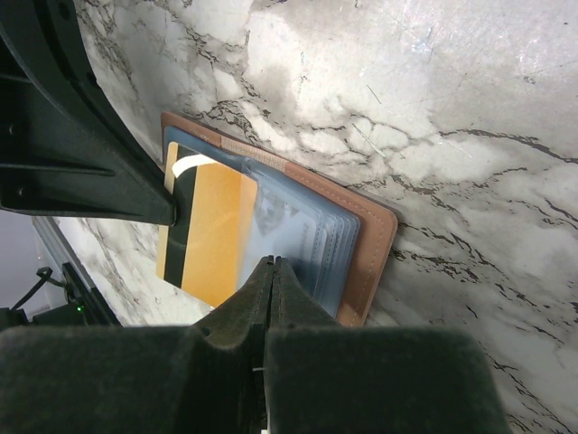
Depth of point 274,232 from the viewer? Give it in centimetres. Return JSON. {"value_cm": 15.3}
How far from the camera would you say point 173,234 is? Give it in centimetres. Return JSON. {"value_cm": 19.3}
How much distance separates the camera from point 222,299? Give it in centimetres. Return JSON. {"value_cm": 19.4}
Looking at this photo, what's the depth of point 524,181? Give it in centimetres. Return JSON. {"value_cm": 9.7}
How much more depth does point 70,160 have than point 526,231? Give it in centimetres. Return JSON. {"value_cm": 7.0}
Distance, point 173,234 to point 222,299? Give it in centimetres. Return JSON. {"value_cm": 4.4}
